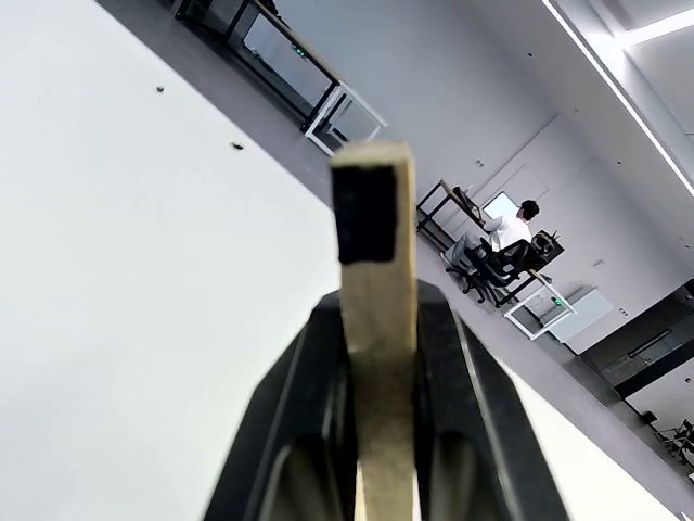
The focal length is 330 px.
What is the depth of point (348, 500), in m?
0.066
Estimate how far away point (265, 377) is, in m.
0.064
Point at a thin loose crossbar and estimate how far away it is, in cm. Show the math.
Pixel: (375, 271)
Opposite edges: (344, 334), (416, 329)
Size in pixels = √((416 − 344)² + (334 − 329)²) = 72 px
Actual size ≈ 1.4 cm
Depth = focal length × actual size ÷ size in pixels = 330 × 1.4 ÷ 72 = 6.4 cm
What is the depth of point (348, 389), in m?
0.063
